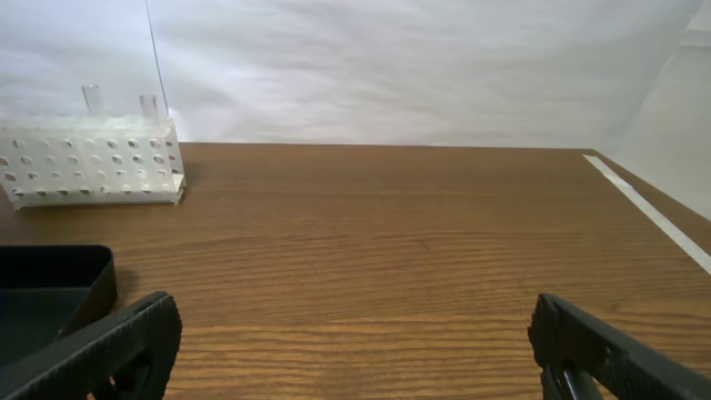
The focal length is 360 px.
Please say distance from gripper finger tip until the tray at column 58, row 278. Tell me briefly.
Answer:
Around 13.2 inches, I'd say.
